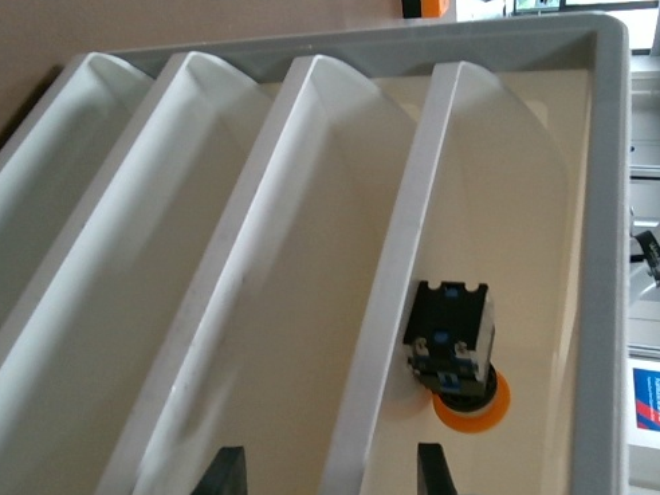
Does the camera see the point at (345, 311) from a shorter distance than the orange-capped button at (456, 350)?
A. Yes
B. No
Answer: B
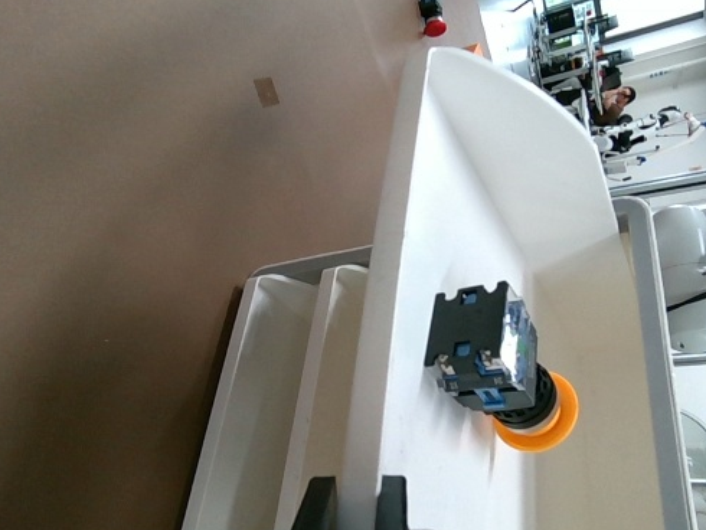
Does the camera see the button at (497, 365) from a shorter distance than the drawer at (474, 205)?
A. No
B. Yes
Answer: B
